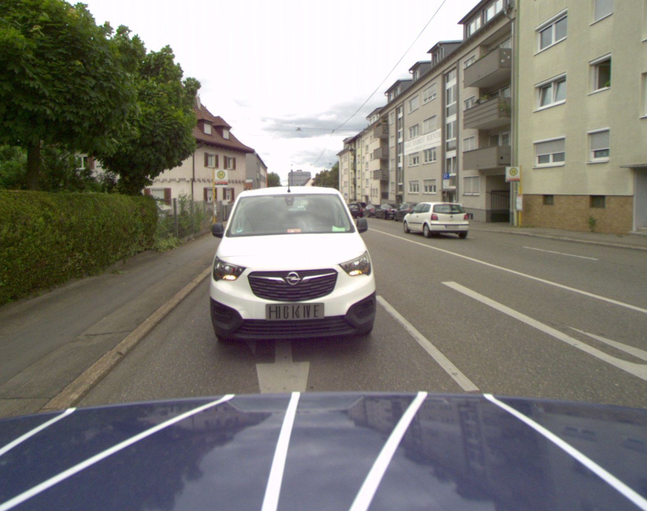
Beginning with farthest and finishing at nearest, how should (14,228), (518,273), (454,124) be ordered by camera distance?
(454,124)
(518,273)
(14,228)

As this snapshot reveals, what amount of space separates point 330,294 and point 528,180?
20499mm

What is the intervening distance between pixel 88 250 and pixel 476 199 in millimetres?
24642

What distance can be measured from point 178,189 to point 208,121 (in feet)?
21.1

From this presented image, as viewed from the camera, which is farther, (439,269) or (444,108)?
(444,108)

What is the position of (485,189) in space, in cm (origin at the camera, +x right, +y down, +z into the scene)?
(1041, -437, 2484)

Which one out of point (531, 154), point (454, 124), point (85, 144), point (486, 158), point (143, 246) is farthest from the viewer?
point (454, 124)

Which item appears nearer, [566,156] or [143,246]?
[143,246]

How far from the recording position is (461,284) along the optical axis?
7.53 metres

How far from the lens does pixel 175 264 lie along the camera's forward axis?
9641 mm

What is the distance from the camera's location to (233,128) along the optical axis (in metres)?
33.4

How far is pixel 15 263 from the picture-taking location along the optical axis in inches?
189

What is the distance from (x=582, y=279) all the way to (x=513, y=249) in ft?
17.3

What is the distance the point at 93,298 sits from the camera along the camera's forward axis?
6235mm

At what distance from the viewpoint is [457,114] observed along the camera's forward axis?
28.3 meters

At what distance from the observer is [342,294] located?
3651mm

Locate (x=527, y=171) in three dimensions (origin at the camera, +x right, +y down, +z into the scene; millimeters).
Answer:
(10821, -4560, 20498)

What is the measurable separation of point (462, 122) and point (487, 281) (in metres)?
23.0

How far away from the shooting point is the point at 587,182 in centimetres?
1669

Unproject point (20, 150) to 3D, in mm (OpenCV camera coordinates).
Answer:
(-4442, -1521, 5000)

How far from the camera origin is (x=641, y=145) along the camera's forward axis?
14.1 metres

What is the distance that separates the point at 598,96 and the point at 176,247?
58.4 feet

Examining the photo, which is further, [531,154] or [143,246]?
[531,154]
